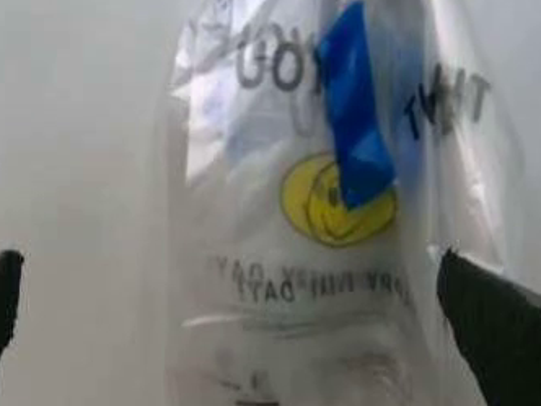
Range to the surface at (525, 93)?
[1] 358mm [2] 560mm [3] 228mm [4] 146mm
[2] 560mm
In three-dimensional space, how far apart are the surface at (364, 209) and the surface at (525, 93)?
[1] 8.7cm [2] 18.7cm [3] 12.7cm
[2] 18.7cm
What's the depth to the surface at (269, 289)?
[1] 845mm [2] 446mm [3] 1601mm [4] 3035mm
[2] 446mm
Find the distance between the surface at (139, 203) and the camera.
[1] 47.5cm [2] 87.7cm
[1] 47.5cm
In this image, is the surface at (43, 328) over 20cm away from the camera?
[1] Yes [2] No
[1] Yes
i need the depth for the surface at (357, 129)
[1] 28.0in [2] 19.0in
[2] 19.0in
